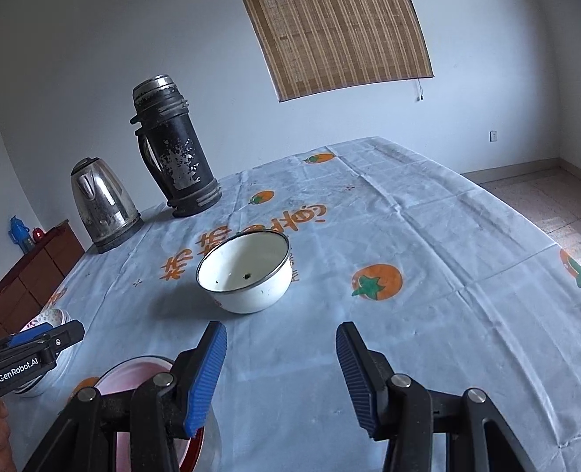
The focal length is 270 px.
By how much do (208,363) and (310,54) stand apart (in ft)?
6.35

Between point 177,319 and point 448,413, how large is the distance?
304 mm

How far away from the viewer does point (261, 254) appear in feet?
1.06

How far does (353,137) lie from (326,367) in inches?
72.23

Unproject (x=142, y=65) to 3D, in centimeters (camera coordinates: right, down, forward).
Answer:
(-100.3, -122.6, 139.4)

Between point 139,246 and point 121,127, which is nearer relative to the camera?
point 139,246

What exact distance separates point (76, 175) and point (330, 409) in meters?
0.73

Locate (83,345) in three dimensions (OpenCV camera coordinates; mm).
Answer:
(-308, 157, 289)

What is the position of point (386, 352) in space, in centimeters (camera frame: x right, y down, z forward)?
(7.8, 9.2, 19.3)

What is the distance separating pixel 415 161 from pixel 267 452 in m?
0.56

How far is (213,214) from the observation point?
557 mm

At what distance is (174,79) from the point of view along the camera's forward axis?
1.49 meters

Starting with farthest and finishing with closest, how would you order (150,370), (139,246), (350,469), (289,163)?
1. (289,163)
2. (139,246)
3. (150,370)
4. (350,469)

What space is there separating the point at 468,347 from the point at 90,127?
2.38 metres

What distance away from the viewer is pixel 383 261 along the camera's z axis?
11.34 inches

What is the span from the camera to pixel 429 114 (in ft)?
5.58

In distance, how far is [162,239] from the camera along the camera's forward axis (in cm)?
52.0

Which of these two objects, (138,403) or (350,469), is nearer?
(138,403)

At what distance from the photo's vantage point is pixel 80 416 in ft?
0.15

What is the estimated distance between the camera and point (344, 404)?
0.541 ft

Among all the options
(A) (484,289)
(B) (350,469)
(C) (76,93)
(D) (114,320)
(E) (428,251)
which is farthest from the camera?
(C) (76,93)

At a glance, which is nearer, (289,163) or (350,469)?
(350,469)

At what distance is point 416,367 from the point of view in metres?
0.17
